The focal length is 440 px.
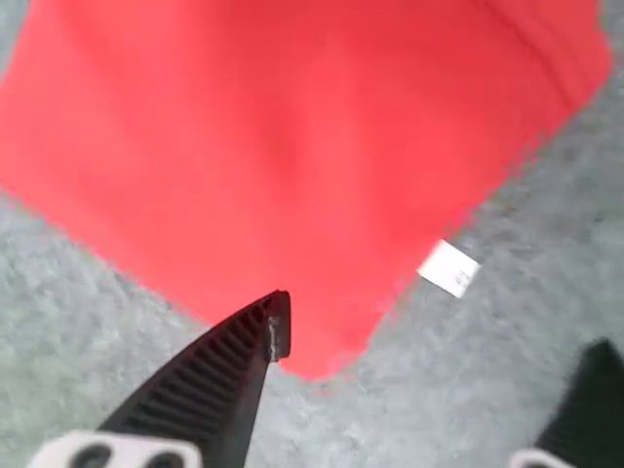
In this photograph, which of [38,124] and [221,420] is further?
[38,124]

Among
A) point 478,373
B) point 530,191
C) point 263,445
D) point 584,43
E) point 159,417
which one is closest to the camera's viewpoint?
point 159,417

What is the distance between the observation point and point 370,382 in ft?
0.694

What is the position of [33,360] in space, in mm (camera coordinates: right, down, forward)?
(-139, 61, 212)

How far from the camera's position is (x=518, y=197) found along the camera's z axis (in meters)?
0.170

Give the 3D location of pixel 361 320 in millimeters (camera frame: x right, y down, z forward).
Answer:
(18, 38, 197)

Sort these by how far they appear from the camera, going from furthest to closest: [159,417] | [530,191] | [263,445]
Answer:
[263,445] → [530,191] → [159,417]

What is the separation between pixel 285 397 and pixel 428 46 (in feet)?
0.553

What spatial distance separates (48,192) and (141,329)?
71 millimetres

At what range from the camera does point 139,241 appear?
0.183 m

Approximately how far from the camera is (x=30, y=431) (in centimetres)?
23.4

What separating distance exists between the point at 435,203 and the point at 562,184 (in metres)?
0.047

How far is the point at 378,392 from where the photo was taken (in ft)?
0.702

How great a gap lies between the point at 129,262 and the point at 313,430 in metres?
0.124

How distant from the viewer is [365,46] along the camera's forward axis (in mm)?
149

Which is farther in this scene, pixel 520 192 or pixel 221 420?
pixel 520 192

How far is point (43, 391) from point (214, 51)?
0.619 ft

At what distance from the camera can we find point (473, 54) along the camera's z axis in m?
0.148

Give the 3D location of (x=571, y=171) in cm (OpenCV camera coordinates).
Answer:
(9.3, -2.4, 16.5)

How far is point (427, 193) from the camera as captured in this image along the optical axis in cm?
17.0

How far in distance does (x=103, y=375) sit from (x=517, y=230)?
201 mm

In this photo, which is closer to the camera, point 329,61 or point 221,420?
point 221,420

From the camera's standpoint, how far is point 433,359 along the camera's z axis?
0.204m
